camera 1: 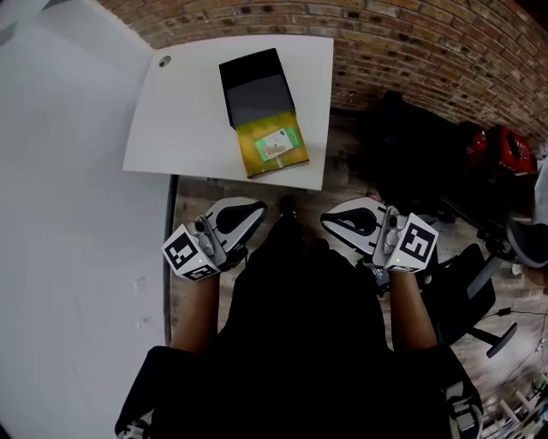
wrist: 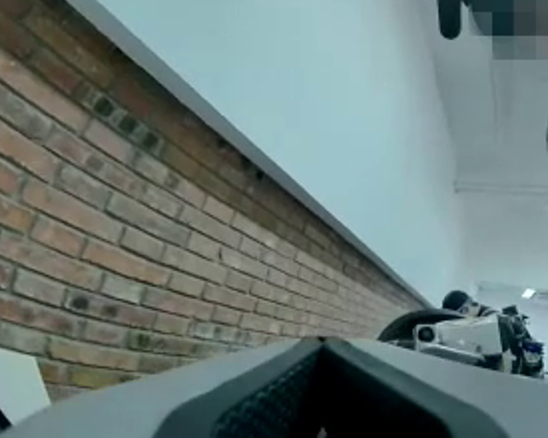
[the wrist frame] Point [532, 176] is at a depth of 263 cm.
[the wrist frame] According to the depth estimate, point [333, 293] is 150 cm from the camera.
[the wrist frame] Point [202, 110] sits 71 cm from the camera.
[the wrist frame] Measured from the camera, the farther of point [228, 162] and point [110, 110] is point [228, 162].
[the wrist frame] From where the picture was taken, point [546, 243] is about 321 cm away.
